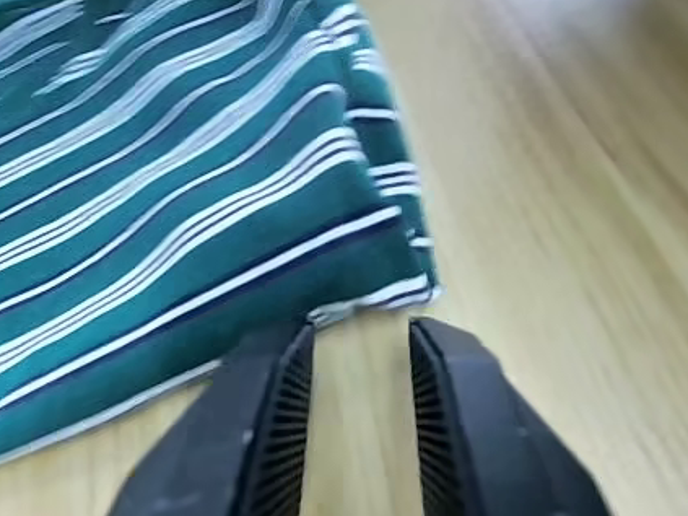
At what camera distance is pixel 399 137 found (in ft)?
0.43

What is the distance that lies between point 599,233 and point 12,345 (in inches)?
6.15

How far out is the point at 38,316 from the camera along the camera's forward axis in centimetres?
14.2

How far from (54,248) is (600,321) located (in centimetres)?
15.1

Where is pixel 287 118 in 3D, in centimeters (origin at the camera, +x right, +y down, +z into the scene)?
(-1.6, -3.8, 13.7)

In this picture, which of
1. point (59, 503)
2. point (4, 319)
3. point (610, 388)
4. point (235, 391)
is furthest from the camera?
point (4, 319)

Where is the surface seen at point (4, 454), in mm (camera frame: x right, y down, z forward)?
(-89, 51, 128)

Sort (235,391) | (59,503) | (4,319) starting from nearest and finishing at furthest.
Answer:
(235,391) → (59,503) → (4,319)

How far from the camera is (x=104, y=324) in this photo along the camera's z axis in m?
0.13

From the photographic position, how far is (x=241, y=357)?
0.266ft

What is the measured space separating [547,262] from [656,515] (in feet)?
0.17

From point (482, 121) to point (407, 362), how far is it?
0.07 metres

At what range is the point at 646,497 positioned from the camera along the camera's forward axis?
0.280 feet

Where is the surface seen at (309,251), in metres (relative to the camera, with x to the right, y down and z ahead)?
(-0.008, -0.001, 0.117)

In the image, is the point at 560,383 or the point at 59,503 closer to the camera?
the point at 560,383

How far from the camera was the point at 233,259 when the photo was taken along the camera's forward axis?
122mm

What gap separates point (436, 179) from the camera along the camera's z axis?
12.6cm

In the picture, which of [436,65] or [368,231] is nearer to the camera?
[368,231]

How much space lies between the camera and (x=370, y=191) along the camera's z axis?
116mm

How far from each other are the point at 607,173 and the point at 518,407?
0.07 m

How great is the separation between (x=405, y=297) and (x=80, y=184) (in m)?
0.12

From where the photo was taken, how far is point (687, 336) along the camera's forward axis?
9.4 cm

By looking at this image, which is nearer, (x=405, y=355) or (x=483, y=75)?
(x=405, y=355)
